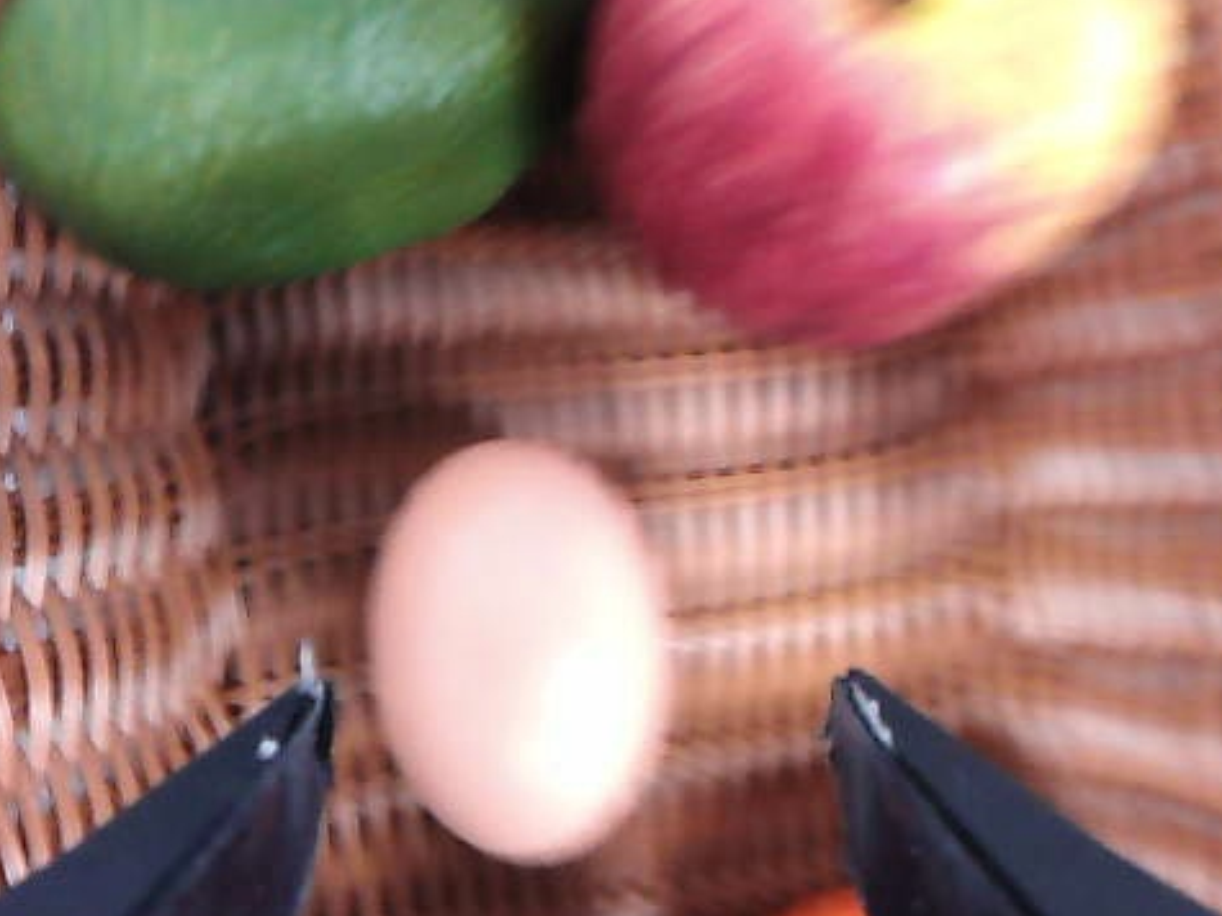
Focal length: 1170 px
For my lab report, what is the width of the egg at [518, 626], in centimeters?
4.3 centimeters.

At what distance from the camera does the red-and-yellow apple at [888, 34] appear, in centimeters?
13.2 centimeters.

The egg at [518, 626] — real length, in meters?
0.061 meters.

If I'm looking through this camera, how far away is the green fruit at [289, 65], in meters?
0.147 meters.

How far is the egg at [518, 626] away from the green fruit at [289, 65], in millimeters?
79 millimeters.

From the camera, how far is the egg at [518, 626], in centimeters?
16.1 centimeters.

